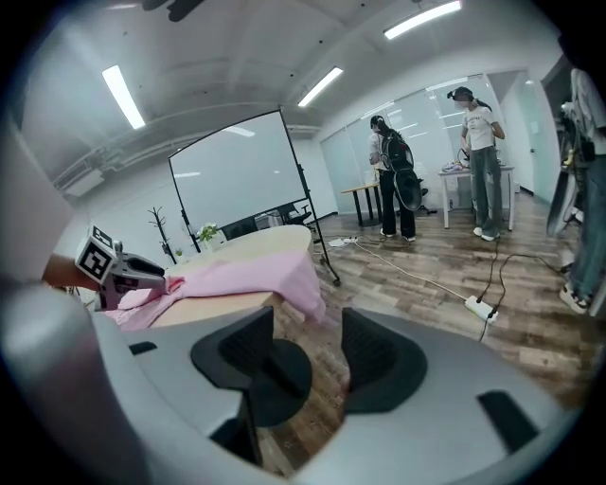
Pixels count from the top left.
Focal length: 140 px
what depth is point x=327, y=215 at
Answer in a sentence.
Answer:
It's roughly 4.58 m from the lens.
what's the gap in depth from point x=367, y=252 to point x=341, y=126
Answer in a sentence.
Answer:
Depth difference is 1.45 m.
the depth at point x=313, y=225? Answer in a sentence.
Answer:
I'd estimate 4.02 m.
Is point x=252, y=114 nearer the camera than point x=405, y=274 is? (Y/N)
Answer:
N.
